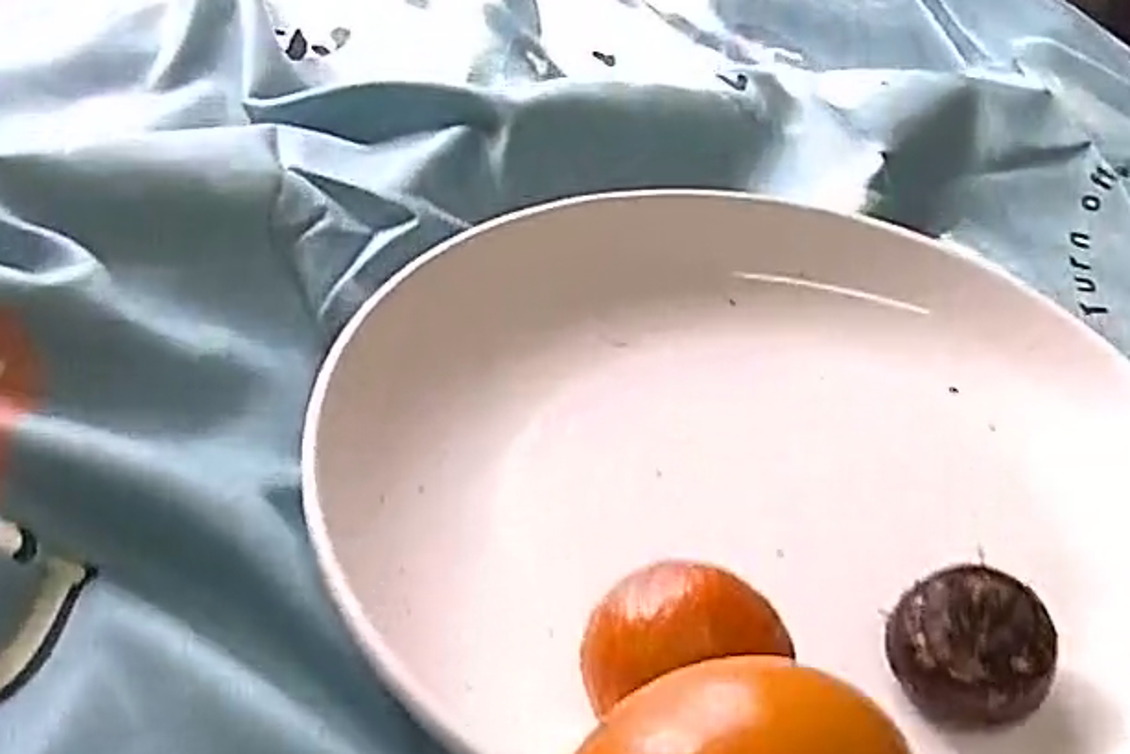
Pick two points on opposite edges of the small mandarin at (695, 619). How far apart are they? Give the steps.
True size ≈ 3.9 cm
Edges: (579, 657), (763, 597)
Apparent size = √((763 − 579)² + (657 − 597)²) = 194 px
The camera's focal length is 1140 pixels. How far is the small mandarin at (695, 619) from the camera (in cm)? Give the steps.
Distance = focal length × true size / apparent size = 1140 × 3.9 / 194 = 22.9 cm
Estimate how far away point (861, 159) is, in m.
0.429
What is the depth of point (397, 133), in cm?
38.7
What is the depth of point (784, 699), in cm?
10.5
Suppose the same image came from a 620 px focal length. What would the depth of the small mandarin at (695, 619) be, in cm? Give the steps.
Distance = focal length × true size / apparent size = 620 × 3.9 / 194 = 12.5 cm
